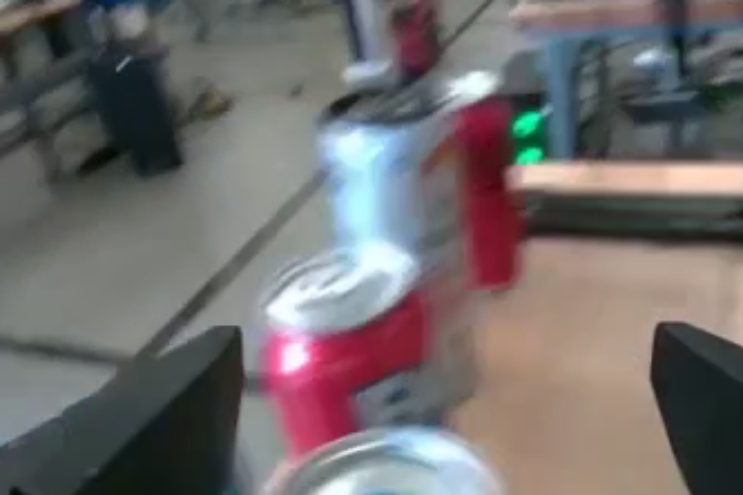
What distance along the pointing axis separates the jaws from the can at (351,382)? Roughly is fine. about 111 mm
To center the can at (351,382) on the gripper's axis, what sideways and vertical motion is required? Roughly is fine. left by 23 mm, down by 72 mm
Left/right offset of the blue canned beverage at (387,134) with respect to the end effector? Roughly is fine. left by 12 mm
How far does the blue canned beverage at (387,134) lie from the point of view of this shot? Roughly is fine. about 298 mm
